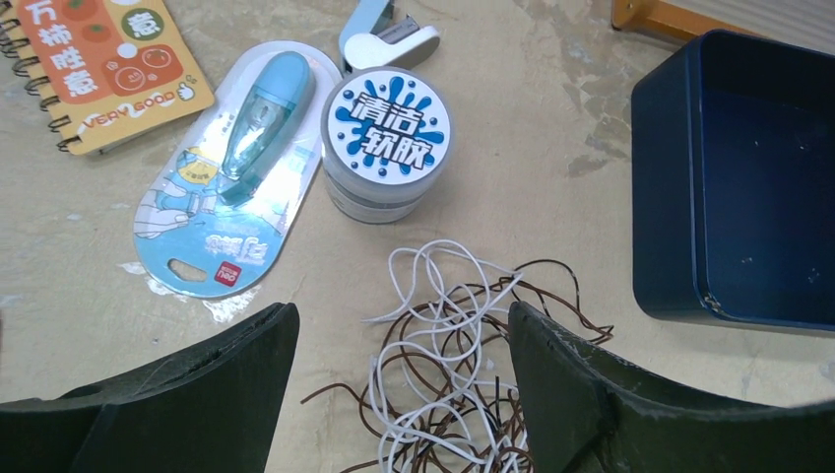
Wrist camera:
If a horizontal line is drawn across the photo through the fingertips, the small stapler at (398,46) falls above it.
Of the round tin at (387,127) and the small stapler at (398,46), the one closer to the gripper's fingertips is the round tin.
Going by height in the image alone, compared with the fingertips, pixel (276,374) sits lower.
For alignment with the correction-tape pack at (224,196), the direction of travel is left.
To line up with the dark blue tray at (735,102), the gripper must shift right.
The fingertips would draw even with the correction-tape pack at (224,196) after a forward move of 0.097 metres.
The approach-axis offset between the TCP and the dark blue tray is 0.223 metres.
